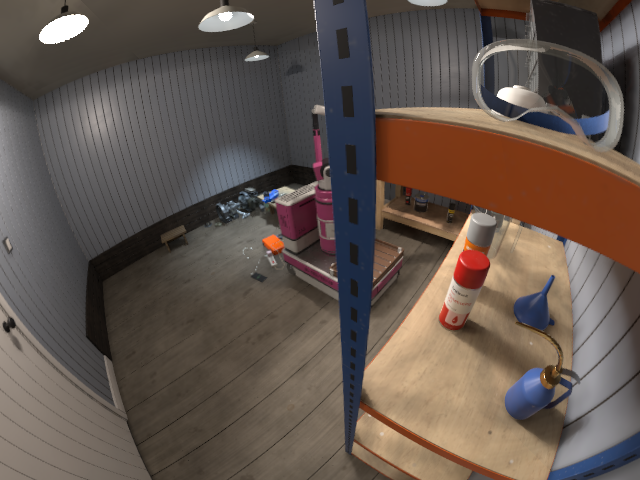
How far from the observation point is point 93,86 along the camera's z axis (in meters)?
1.421

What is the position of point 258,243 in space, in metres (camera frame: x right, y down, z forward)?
(-0.674, 0.038, 2.603)

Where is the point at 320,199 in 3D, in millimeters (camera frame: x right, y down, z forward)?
(3, -274, 1626)

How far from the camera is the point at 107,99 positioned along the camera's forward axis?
162.3cm

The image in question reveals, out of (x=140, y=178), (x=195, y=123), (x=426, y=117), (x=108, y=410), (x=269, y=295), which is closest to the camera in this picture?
(x=426, y=117)

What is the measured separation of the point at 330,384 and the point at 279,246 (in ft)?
4.834

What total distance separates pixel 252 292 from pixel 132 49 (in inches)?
107.85

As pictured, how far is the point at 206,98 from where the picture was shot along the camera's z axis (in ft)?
8.328

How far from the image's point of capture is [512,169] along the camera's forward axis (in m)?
0.087

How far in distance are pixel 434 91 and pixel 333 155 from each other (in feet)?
8.375

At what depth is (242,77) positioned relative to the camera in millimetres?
2763

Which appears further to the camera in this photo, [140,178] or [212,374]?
[140,178]

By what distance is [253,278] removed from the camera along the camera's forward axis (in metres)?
2.114

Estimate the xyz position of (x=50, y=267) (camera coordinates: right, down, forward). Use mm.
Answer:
(-1991, 203, 979)

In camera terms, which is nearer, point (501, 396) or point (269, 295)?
point (501, 396)

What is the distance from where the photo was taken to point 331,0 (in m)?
0.095

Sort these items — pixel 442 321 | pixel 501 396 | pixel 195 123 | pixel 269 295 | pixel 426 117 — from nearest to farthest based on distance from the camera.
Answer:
pixel 426 117
pixel 501 396
pixel 442 321
pixel 269 295
pixel 195 123

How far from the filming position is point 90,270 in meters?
1.881

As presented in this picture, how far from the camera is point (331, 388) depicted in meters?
1.219

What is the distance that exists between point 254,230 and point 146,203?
1455mm

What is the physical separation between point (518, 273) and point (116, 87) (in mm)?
3560

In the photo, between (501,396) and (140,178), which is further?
(140,178)

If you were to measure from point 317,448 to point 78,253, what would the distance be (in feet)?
9.588
